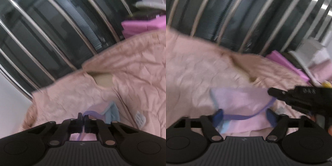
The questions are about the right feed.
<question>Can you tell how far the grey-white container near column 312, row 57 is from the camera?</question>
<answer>~47.2 centimeters</answer>
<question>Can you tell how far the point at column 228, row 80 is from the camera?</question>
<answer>~36.3 centimeters</answer>
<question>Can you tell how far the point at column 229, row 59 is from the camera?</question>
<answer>~42.8 centimeters</answer>
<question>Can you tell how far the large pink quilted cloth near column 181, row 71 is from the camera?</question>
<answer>~28.3 centimeters</answer>
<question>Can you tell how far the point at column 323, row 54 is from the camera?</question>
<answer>~43.0 centimeters</answer>
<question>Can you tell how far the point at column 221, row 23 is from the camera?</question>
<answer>~38.9 centimeters</answer>
